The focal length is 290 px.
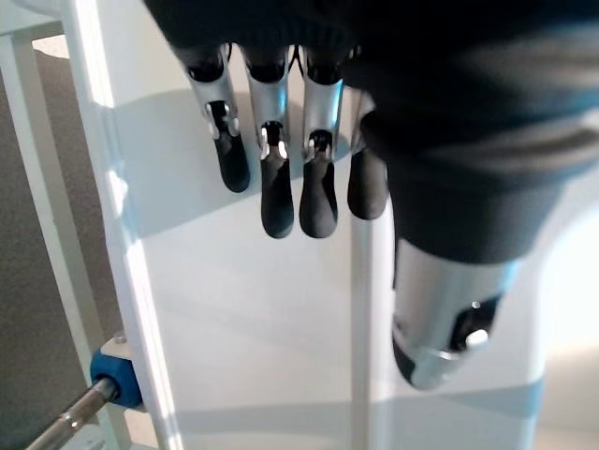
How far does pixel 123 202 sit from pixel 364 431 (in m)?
0.202

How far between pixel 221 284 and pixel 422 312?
130 millimetres

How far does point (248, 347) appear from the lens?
0.181 metres

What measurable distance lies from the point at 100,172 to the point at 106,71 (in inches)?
2.23

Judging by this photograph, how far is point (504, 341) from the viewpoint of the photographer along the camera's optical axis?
0.140 m

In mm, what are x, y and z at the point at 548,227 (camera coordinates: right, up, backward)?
(110, 7, -133)

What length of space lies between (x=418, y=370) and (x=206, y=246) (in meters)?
0.133

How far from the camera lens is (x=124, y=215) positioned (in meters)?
0.184

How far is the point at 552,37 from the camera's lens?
0.038 metres

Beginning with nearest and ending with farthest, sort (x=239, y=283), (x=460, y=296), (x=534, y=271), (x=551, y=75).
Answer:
(x=551, y=75) < (x=460, y=296) < (x=534, y=271) < (x=239, y=283)

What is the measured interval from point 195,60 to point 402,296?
0.101 metres

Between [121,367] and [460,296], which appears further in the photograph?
[121,367]

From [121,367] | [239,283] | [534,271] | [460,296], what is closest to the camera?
[460,296]

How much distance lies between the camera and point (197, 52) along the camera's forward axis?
0.093 meters

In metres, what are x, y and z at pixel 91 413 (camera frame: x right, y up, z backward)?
(-0.184, -0.148, -0.251)

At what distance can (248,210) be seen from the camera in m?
0.164

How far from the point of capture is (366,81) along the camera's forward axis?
0.178 ft

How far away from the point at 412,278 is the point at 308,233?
6.9 cm

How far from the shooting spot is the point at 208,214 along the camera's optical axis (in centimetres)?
17.1

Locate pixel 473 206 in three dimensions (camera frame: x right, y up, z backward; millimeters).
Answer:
(30, 6, -52)

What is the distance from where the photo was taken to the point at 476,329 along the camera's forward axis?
6.8 centimetres

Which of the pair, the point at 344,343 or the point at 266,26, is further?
the point at 344,343

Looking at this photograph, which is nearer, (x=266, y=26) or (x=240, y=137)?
(x=266, y=26)
